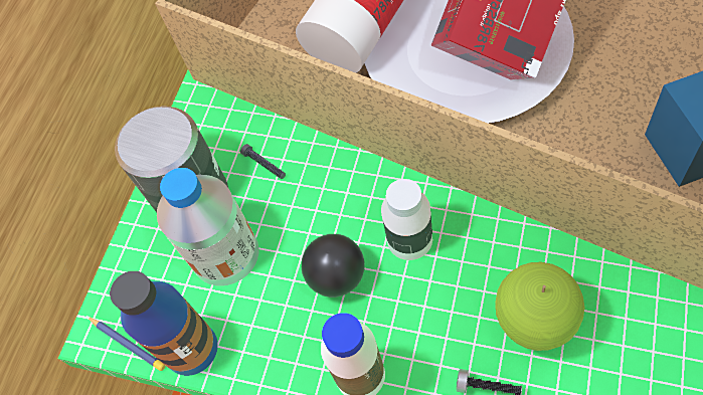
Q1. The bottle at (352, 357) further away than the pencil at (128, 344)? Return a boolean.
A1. false

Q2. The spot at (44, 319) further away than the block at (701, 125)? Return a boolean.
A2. true

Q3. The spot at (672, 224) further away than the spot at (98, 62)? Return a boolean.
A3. false

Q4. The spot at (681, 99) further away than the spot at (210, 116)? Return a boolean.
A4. false

